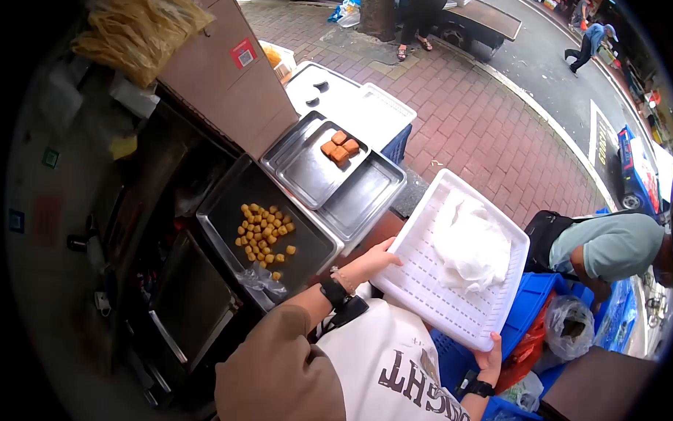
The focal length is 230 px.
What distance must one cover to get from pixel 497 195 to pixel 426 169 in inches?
25.65

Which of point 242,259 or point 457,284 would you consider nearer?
point 457,284

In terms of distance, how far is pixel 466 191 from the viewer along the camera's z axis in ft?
1.75

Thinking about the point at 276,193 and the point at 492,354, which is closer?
the point at 492,354

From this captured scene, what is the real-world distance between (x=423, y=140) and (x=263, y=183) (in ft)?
4.23

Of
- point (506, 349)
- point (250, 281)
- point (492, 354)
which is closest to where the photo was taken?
point (492, 354)

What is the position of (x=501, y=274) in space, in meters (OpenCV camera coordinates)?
(0.427, 0.165, 0.452)

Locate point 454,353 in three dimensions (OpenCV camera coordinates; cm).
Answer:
(53.0, 65.5, 76.6)

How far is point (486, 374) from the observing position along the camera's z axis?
0.33 m

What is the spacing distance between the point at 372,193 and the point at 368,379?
856 millimetres

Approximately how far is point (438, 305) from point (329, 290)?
0.886ft

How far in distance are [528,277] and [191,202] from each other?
155.0 centimetres

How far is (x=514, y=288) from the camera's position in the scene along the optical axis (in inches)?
16.35

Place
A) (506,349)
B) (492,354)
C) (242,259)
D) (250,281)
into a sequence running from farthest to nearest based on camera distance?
(242,259) → (250,281) → (506,349) → (492,354)

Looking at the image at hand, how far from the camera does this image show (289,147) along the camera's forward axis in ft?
3.56

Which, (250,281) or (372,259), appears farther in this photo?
(250,281)

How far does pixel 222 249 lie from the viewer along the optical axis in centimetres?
91.2

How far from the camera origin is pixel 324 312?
14.80 inches

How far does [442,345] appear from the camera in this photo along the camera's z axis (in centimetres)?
91.5

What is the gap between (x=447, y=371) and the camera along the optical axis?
2.235 ft

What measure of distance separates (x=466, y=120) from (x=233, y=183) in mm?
1880

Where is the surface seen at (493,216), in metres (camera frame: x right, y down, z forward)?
(0.439, 0.014, 0.521)

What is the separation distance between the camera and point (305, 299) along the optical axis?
374mm
